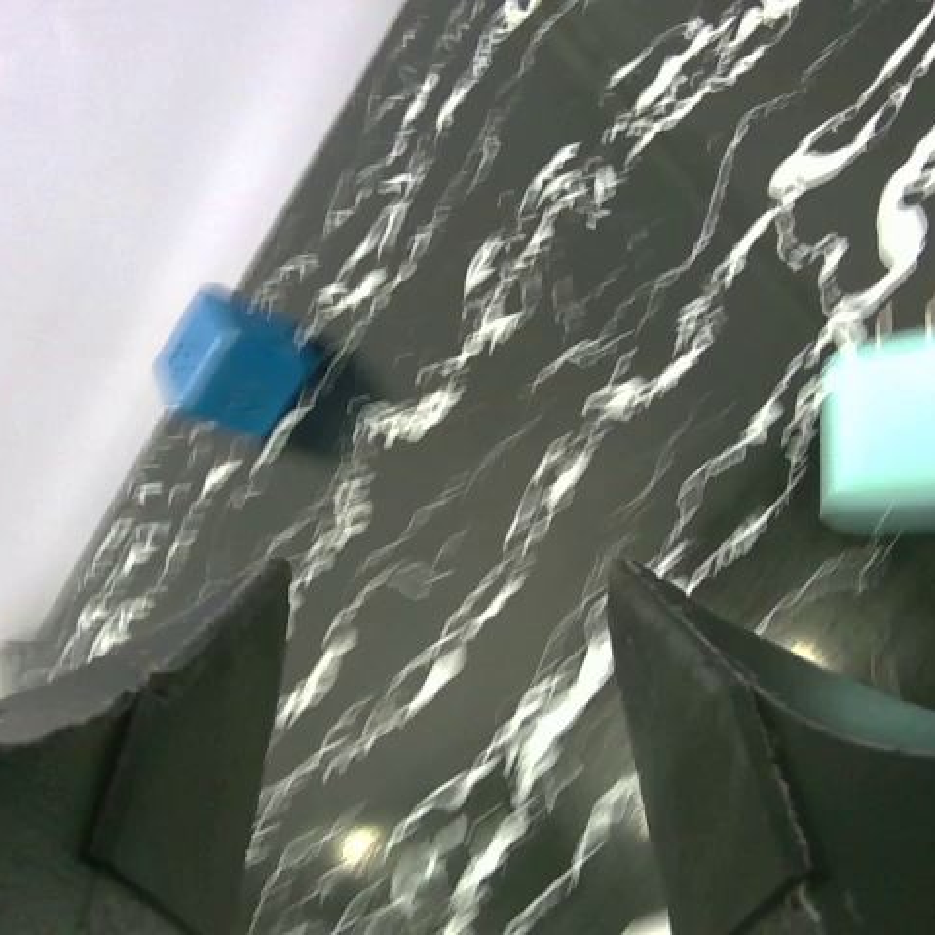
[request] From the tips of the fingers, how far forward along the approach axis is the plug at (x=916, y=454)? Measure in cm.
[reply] 4.9
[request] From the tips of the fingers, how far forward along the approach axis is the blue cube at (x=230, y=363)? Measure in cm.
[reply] 23.9
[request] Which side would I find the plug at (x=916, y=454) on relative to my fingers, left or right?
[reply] right
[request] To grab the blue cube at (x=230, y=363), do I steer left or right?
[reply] left
